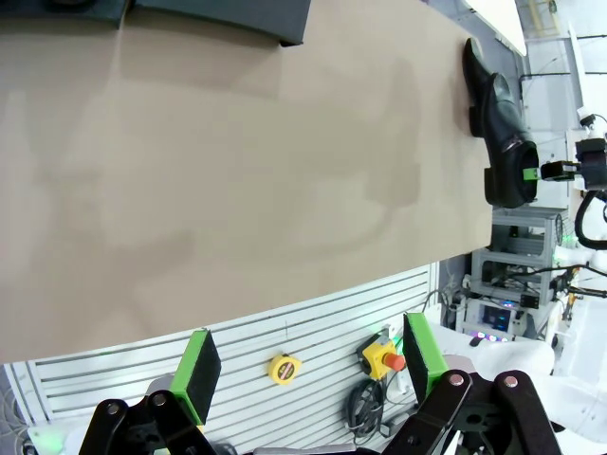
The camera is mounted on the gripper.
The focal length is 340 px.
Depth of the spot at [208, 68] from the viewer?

About 38.5 cm.

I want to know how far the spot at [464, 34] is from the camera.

About 73.7 cm.

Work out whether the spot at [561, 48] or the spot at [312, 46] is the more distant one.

The spot at [561, 48].

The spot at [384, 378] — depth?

About 82.3 cm.

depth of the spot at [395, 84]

About 58.5 cm.

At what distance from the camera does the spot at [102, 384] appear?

About 45.8 cm.

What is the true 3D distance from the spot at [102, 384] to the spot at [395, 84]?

About 73.1 cm.

